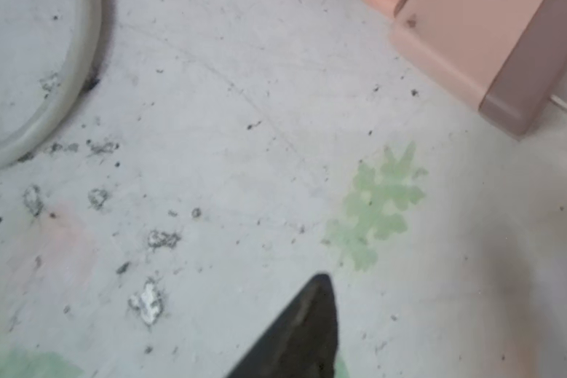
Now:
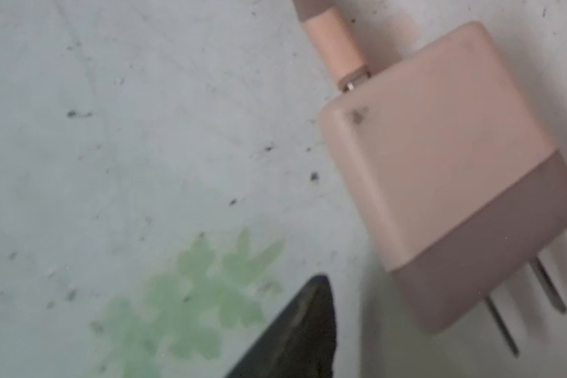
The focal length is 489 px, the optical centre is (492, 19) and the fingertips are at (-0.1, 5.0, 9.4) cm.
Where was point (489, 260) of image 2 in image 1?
[543, 71]
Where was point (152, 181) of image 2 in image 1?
[315, 143]
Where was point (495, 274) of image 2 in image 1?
[551, 78]
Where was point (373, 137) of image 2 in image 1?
[427, 30]
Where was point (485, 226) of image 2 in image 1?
[528, 48]
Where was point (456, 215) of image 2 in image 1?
[505, 51]
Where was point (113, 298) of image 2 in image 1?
[327, 222]
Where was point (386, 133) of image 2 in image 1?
[434, 23]
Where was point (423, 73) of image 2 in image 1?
out of view
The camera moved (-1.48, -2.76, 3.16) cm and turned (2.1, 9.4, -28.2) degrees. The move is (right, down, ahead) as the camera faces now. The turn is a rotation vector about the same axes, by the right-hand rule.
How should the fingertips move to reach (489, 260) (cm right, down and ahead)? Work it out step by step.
Same point in image 1: (543, 71)
Lens distortion: small
With the camera's turn undone = (543, 71) rotated by (-2.1, -9.4, 28.2) degrees = (431, 87)
Parallax in y = 87 - 260 = -173 px
Pixels from centre = 87 - 19 = 68 px
Depth = (focal length * move down - pixels from centre * move ahead) / parallax = (489 * (-2.76) - 68 * 3.16) / (-173) = (-1349.64 - 214.88) / (-173) = -1564.52 / (-173) = 9.0 cm
Right of the camera: about 0.0 cm
Down from the camera: about 4.1 cm
Offset = (right, down, depth) - fingertips = (0.0, 4.1, 9.0) - (-0.1, 5.0, 9.4) = (0.1, -0.9, -0.4) cm
Would closing now pinch that exact spot? maybe
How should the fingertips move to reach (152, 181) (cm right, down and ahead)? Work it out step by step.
Same point in image 1: (315, 143)
Lens distortion: small
With the camera's turn undone = (315, 143) rotated by (-2.1, -9.4, 28.2) degrees = (172, 44)
Parallax in y = 44 - 181 = -137 px
Pixels from centre = 44 - 19 = 25 px
Depth = (focal length * move down - pixels from centre * move ahead) / parallax = (489 * (-2.76) - 25 * 3.16) / (-137) = (-1349.64 - 79) / (-137) = -1428.64 / (-137) = 10.4 cm
Right of the camera: about -7.2 cm
Down from the camera: about 3.2 cm
Offset = (right, down, depth) - fingertips = (-7.2, 3.2, 10.4) - (-0.1, 5.0, 9.4) = (-7.1, -1.8, 1.0) cm
Would closing now pinch that exact spot? no
